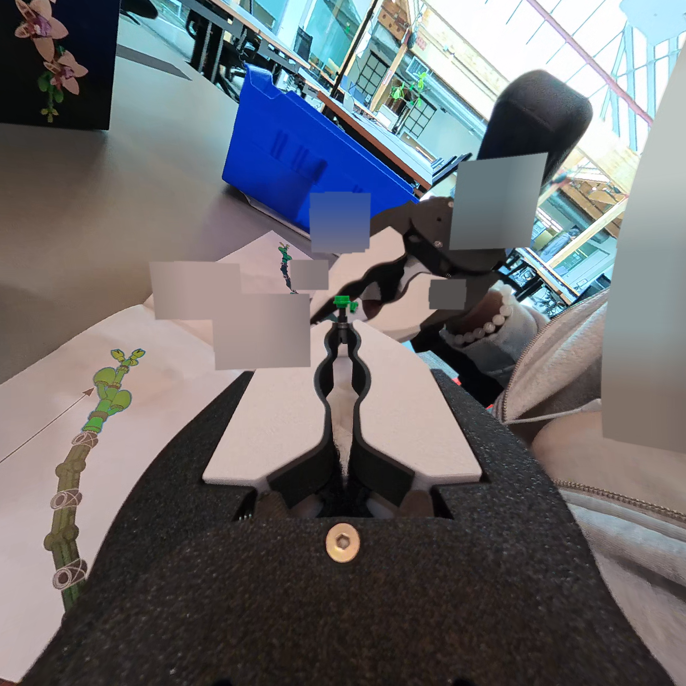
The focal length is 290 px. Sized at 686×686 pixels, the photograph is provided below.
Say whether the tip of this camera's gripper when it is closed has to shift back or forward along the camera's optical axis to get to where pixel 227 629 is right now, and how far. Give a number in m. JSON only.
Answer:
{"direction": "back", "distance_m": 0.103}

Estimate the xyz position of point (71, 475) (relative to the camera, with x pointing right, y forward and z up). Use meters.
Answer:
(-0.100, 0.106, -0.049)

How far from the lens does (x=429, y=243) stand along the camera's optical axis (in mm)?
199

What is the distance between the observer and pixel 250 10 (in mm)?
3345

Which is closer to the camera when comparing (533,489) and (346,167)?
(533,489)

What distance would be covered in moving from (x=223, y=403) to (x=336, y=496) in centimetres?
10.3

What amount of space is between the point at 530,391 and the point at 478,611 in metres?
0.246

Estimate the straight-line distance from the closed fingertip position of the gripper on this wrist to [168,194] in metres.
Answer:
0.232

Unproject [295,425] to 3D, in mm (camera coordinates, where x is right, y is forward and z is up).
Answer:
(-13, 76, -22)

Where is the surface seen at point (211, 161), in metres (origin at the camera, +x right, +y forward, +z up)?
(-0.164, 0.359, 0.226)

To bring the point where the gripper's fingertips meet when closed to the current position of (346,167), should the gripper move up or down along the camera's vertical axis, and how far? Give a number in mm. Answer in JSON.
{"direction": "up", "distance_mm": 180}

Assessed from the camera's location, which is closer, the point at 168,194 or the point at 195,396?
the point at 195,396

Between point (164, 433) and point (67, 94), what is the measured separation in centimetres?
28.4

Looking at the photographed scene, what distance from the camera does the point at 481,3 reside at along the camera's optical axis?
14.301 ft

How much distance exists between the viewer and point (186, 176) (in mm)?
299

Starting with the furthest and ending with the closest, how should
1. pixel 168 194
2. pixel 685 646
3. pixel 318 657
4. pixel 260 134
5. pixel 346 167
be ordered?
1. pixel 346 167
2. pixel 260 134
3. pixel 168 194
4. pixel 685 646
5. pixel 318 657

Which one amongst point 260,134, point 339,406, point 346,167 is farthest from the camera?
point 346,167

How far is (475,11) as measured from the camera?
4411 mm

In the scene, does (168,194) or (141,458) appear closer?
(141,458)

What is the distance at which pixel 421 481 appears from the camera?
0.208 feet

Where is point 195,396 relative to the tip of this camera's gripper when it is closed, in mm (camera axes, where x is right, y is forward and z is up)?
(-78, 7, -37)

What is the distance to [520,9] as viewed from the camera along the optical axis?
4307mm

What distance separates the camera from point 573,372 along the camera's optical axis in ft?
0.772

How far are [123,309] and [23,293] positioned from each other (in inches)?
1.52

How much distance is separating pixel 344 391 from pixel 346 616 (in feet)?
0.579

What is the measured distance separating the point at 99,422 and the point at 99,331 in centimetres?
5.0

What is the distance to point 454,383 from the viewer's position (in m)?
0.089
